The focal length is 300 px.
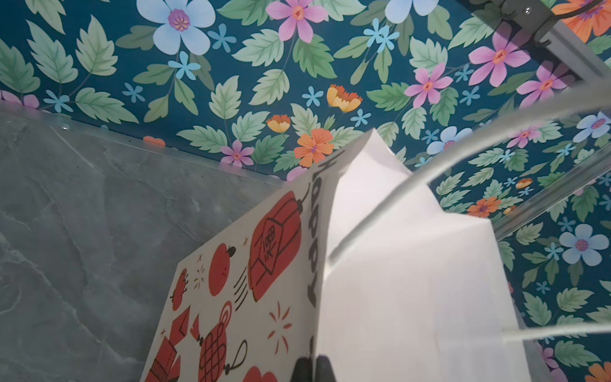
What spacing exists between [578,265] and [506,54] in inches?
19.55

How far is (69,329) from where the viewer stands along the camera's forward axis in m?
0.29

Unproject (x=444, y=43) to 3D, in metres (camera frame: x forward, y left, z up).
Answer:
(0.446, -0.207, 0.204)

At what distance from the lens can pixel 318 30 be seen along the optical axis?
0.41m

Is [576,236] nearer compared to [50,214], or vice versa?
[50,214]

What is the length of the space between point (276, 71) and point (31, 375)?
1.354 feet

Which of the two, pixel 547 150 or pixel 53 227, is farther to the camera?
pixel 547 150

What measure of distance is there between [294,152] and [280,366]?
0.47 meters

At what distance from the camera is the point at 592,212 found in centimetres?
64.6

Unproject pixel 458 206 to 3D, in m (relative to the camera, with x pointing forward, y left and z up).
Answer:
(0.730, -0.381, -0.036)

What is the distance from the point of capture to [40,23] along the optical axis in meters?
0.37

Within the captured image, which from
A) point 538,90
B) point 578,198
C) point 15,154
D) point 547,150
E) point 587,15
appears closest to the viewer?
point 15,154

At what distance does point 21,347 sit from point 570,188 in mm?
975

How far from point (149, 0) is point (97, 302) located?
12.80 inches

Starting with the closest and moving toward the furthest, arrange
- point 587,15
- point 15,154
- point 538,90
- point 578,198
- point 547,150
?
point 15,154
point 587,15
point 538,90
point 547,150
point 578,198

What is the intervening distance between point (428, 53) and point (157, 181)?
1.438ft

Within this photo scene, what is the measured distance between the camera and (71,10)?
0.37 metres

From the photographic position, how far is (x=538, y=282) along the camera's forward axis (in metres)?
0.70

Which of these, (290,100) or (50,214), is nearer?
(50,214)

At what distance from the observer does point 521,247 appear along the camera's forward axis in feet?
2.48

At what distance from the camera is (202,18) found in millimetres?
389

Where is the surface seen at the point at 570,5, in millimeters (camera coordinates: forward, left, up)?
(417, -372, 242)

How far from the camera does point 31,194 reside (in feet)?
1.16
